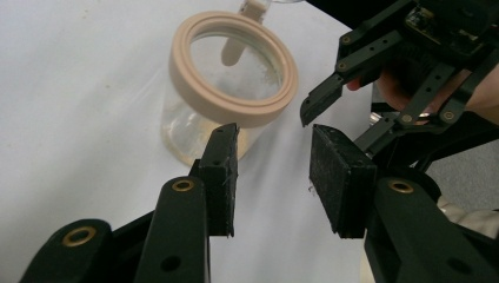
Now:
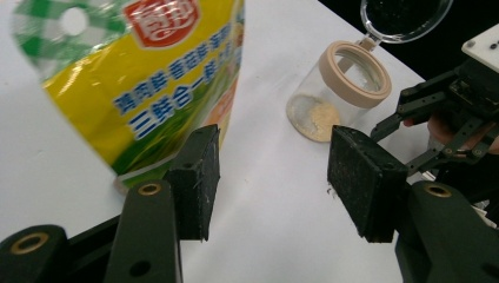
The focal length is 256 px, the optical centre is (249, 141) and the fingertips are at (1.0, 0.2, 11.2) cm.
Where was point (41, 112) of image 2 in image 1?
out of view
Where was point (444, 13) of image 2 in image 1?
out of view
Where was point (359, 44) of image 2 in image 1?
[240, 12]
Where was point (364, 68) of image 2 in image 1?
[258, 50]
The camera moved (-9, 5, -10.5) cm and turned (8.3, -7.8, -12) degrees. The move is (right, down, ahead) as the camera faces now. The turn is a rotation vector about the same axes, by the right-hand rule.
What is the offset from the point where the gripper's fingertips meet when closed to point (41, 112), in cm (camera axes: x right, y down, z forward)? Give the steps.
In image 1: out of view, so can't triangulate
Estimated depth ≈ 22.0 cm
Right of the camera = (x − centre x) × depth / focal length = (41 − 249) × 22.0 / 256 = -17.9 cm
Down from the camera = (y − centre y) × depth / focal length = (112 − 141) × 22.0 / 256 = -2.5 cm
Offset = (right, down, depth) − fingertips = (-17.9, -2.5, 22.0) − (1.0, 0.2, 11.2) = (-18.9, -2.7, 10.8) cm
If I closed now, would that point be between the fingertips? no
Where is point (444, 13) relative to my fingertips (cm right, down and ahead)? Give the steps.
In image 1: out of view, so can't triangulate
Estimated depth ≈ 24.6 cm
Right of the camera ≈ 18.9 cm
Down from the camera ≈ -12.4 cm
Offset = (right, down, depth) − fingertips = (18.9, -12.4, 24.6) − (1.0, 0.2, 11.2) = (17.9, -12.6, 13.4) cm
If I closed now, would that point be between the fingertips? no
